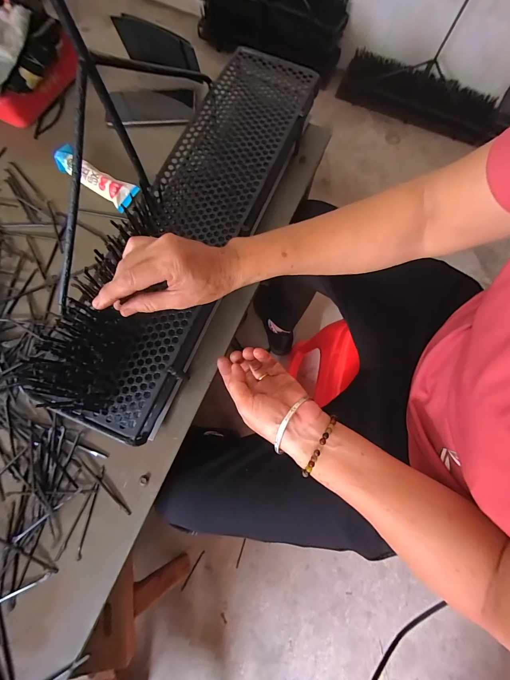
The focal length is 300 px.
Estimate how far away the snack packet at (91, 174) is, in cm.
48.6
